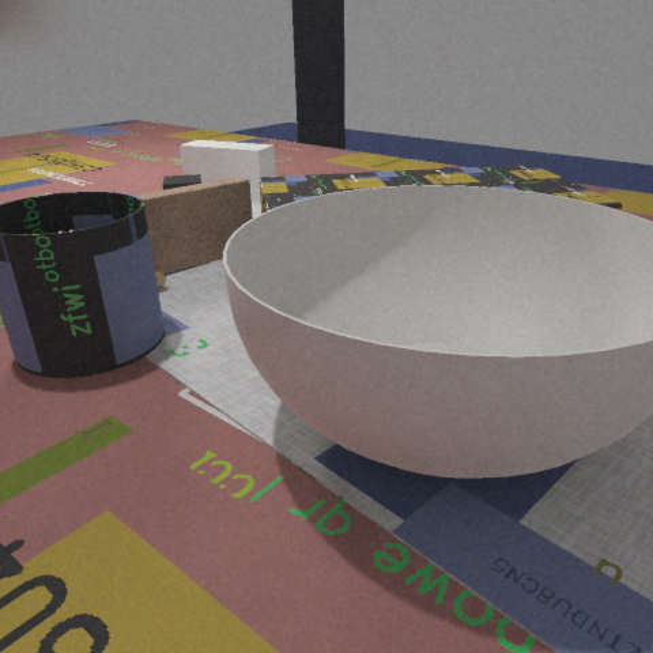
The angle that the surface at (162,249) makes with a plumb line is 0 degrees.
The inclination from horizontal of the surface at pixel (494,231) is 79 degrees.
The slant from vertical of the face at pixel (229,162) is 0 degrees.
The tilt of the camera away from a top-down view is 63 degrees.
